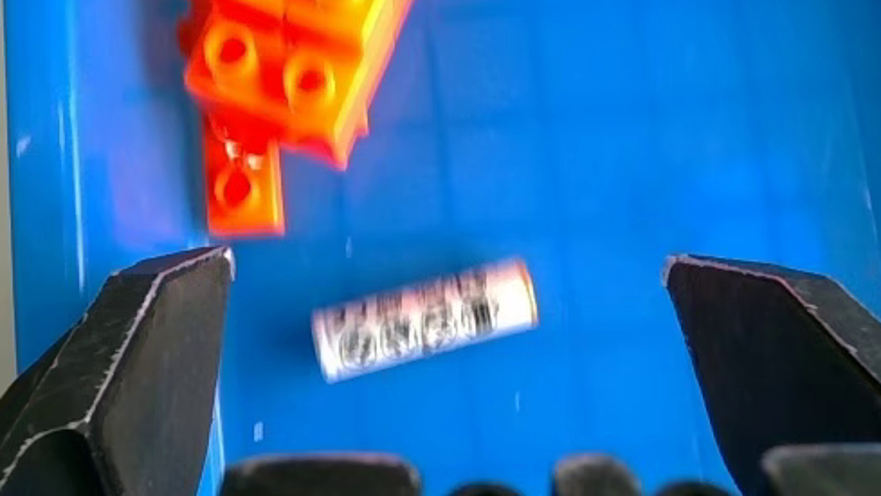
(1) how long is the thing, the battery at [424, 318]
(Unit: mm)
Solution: 46 millimetres
